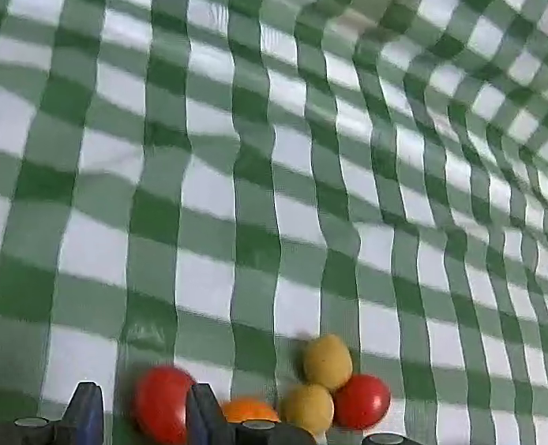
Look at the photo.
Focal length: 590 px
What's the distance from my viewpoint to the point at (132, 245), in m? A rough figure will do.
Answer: 0.28 metres
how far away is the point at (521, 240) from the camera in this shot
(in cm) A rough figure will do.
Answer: 52 centimetres
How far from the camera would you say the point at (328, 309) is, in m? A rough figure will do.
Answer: 0.34 metres
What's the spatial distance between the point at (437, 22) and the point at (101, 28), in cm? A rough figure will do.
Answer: 30 centimetres
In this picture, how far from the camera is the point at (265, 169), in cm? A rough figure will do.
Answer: 36 centimetres
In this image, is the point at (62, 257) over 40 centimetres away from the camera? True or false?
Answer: false
